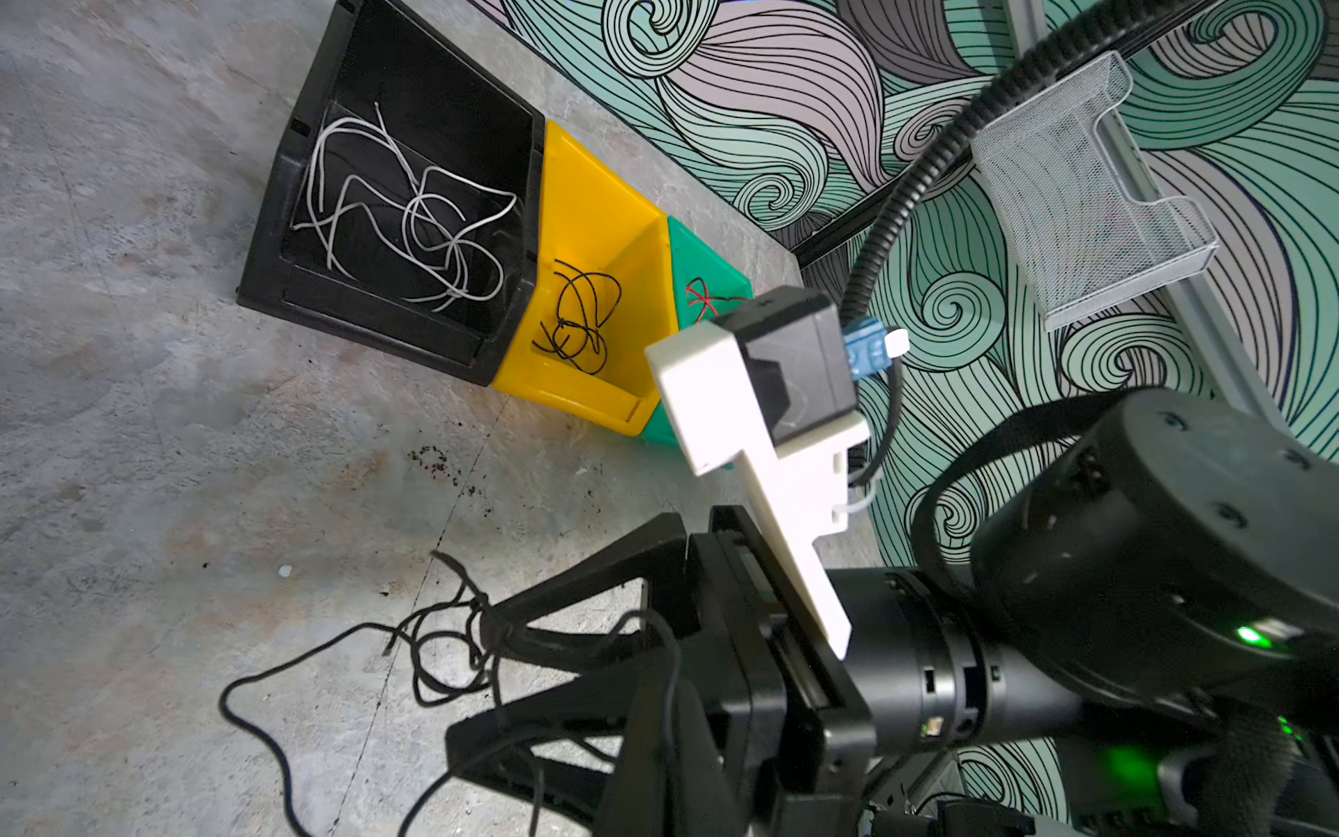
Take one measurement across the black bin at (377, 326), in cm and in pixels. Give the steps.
Real span ≈ 18.2 cm
Opposite edges: (363, 343), (461, 52)
Apparent span = √((461 - 363)² + (343 - 52)²) = 307 px
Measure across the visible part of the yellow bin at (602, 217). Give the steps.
Real span ≈ 18.4 cm
Opposite edges: (573, 414), (622, 180)
Apparent span = √((622 - 573)² + (414 - 180)²) = 239 px
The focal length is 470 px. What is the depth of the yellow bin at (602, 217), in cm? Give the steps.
Depth = focal length × real span / apparent span = 470 × 18.4 / 239 = 36.2 cm
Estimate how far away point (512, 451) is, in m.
0.316
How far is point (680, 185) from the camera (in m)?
0.618
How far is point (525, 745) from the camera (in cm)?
12.4
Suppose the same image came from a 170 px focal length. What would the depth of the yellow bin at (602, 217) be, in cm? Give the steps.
Depth = focal length × real span / apparent span = 170 × 18.4 / 239 = 13.1 cm
